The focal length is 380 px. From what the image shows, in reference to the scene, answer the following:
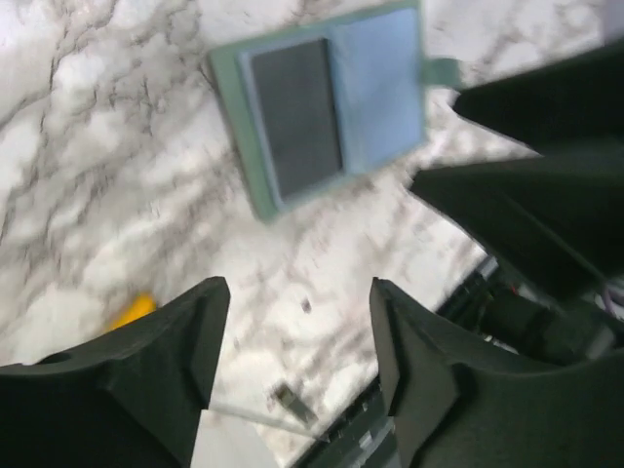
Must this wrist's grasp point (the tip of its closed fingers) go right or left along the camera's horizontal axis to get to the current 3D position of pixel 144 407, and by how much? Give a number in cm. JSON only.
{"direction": "left", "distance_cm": 3.1}

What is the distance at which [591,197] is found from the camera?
12.6cm

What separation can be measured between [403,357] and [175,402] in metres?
0.06

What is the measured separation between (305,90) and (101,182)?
12.2cm

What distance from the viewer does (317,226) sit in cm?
27.7

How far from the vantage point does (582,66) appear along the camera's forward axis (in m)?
0.17

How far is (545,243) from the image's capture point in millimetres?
146

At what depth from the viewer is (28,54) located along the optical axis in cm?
15.6

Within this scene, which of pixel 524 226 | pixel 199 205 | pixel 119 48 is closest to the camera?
pixel 524 226

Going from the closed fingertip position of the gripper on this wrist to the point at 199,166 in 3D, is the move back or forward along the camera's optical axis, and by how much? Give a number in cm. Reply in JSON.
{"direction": "forward", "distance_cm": 6.3}

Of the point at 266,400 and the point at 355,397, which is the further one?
the point at 355,397

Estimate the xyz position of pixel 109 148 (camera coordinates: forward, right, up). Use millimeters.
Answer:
(184, -100, 44)

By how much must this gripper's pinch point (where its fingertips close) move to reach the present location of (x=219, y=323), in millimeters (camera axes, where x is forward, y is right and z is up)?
(-1, -30, -14)

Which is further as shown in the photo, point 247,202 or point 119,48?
point 247,202

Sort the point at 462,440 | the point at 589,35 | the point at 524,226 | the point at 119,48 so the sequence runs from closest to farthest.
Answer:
the point at 462,440
the point at 524,226
the point at 119,48
the point at 589,35

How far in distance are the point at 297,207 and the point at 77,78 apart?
0.464ft

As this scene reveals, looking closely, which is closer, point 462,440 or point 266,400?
point 462,440

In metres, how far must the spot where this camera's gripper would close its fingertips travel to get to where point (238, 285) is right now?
0.12

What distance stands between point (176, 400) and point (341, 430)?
33.1 centimetres

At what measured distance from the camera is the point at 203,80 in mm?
198

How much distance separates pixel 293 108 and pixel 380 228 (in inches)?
5.32

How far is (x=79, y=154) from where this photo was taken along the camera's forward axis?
0.582 feet

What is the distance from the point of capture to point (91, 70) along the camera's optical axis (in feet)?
0.56

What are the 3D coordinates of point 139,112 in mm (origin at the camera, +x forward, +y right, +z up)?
(186, -86, 62)

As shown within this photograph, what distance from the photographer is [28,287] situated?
18.3cm

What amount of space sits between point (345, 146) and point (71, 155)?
0.16 m

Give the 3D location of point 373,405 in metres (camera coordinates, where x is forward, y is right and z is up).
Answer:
(0.407, 0.063, -0.178)
